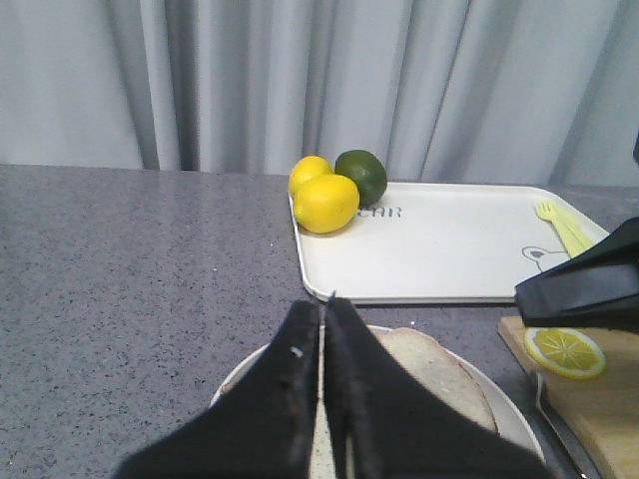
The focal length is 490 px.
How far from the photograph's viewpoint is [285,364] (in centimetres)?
8.6

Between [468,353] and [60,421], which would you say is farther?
[468,353]

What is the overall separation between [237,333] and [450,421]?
1.137 feet

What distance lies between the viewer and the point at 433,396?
0.076m

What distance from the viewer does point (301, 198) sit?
1.746 ft

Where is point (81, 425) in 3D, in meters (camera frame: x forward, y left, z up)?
(0.310, 0.150, -0.131)

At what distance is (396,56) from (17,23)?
0.475 metres

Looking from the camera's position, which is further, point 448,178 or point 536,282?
point 448,178

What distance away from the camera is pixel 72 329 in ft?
1.269

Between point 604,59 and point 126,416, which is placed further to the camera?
point 604,59

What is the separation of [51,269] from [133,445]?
222mm

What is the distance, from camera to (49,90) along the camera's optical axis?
62.6 centimetres

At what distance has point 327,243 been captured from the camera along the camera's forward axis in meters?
0.529

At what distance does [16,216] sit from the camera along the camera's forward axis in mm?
538

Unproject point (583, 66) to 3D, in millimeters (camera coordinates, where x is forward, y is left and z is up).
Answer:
(707, -377, 216)

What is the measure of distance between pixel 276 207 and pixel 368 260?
0.159m

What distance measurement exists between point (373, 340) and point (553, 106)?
0.750 meters

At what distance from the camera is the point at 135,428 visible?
31.1 centimetres

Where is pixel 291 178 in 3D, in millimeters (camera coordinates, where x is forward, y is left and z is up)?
(601, 36, 48)

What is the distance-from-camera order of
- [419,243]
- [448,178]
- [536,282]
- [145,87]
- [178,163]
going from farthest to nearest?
1. [448,178]
2. [178,163]
3. [145,87]
4. [419,243]
5. [536,282]

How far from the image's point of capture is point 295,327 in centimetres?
10.4

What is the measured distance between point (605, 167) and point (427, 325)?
558 millimetres

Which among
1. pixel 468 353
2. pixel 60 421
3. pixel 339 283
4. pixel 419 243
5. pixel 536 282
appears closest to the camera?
pixel 536 282
